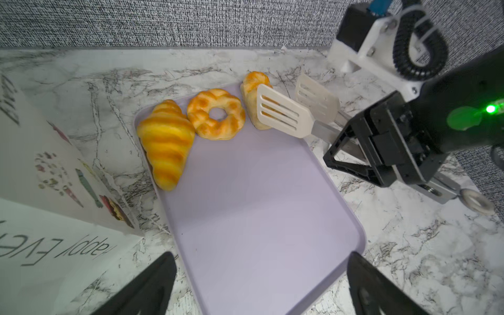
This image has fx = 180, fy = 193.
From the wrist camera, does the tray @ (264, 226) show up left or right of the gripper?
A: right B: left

A

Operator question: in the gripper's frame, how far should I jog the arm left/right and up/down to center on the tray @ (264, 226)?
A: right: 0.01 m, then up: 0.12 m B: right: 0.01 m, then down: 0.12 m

B

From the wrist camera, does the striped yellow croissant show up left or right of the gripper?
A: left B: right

A

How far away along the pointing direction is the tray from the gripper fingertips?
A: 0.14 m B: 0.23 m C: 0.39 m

A

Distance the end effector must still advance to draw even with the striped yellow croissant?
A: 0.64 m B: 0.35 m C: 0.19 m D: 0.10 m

C

